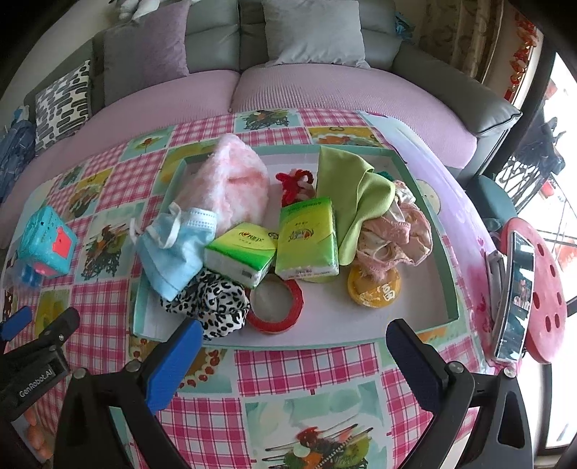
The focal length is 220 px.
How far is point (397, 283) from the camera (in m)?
0.182
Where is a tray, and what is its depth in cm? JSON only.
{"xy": [331, 319], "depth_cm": 18.5}
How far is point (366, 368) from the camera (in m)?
0.168
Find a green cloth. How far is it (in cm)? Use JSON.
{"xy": [359, 192], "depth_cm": 17.3}
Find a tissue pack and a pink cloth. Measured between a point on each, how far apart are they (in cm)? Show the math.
Tissue pack: pixel (307, 253), depth ≈ 16.4 cm
Pink cloth: pixel (303, 85), depth ≈ 46.1 cm
Offset in the image plane ≈ 44.7 cm
Depth offset = 46.1 − 16.4 = 29.7 cm
Distance = √(offset in the image plane² + depth offset²) = √(44.7² + 29.7²) = 53.7 cm
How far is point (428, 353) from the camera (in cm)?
7.0
